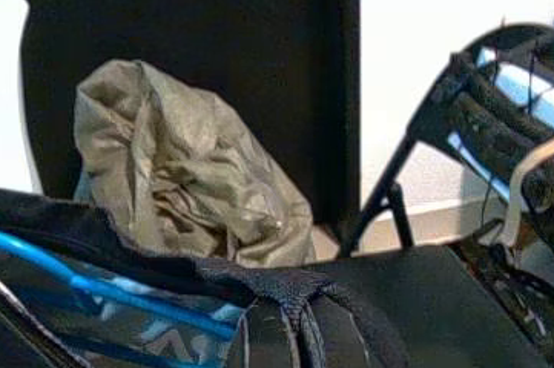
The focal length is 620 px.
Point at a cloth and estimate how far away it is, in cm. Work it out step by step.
Location: (186, 183)
Edges: (77, 146), (287, 178)
Size in the image = sqrt((287 - 77)**2 + (178 - 146)**2) = 212 px
Physical size ~ 38.4 cm
Depth = focal length * physical size / size in the image = 620 * 38.4 / 212 = 112.3 cm
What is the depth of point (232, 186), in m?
1.02
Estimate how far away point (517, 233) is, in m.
0.59
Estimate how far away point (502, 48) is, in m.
0.69
